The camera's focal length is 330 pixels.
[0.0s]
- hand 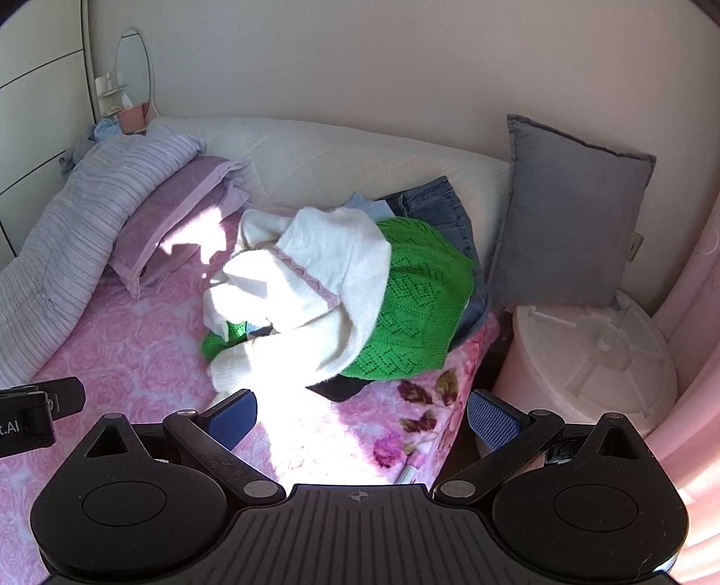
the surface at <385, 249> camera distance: 50.5 cm
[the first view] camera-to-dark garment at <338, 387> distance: 57.3 cm
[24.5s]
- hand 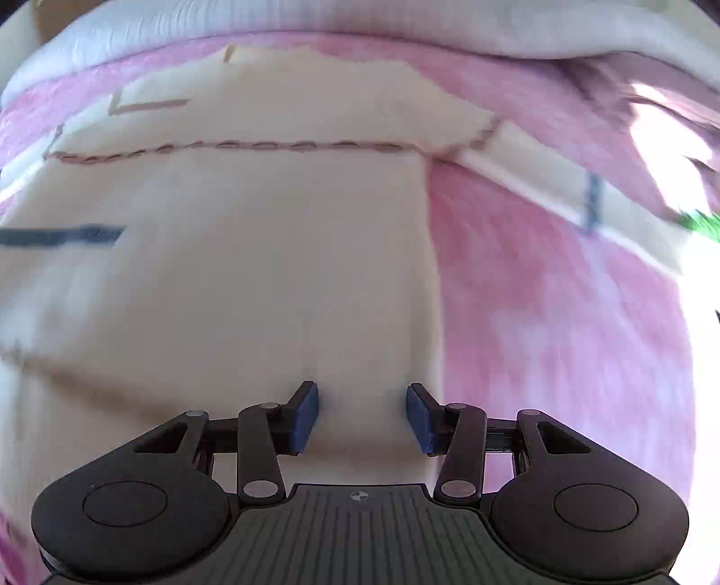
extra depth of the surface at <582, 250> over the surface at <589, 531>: 21.7 cm
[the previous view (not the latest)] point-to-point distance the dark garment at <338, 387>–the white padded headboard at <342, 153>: 57.7 cm
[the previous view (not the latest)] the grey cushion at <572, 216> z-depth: 58.7 cm
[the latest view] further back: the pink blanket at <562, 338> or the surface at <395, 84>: the surface at <395, 84>
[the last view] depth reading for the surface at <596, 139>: 41.2 cm
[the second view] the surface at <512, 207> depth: 27.2 cm
